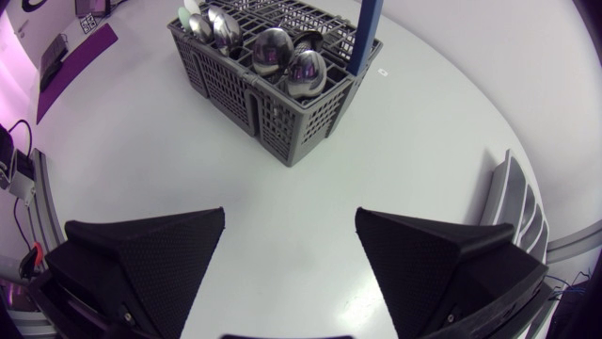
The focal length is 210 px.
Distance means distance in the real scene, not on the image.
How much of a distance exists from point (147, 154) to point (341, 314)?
1.052 feet

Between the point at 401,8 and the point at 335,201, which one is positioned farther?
the point at 401,8

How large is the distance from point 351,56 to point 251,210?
0.187 m

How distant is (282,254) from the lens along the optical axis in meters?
0.218

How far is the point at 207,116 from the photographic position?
0.280 m

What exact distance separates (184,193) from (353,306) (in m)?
0.241

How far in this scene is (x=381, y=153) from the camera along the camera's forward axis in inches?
11.02

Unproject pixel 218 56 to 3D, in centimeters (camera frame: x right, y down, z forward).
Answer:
(-6.6, -9.1, 16.9)

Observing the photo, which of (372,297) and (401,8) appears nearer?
(372,297)

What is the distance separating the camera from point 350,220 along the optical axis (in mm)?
239

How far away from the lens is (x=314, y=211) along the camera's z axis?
24.1cm

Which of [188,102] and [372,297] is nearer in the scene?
[372,297]

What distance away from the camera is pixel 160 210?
22.2cm

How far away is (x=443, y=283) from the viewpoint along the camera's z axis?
0.044 meters

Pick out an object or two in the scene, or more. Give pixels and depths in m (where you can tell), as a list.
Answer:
- basket (281,104): 0.158 m
- organizer (517,203)

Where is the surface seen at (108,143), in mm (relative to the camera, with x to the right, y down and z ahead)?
(-294, -24, 248)

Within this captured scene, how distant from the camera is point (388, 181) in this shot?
26.4 centimetres

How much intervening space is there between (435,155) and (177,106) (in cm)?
41.1
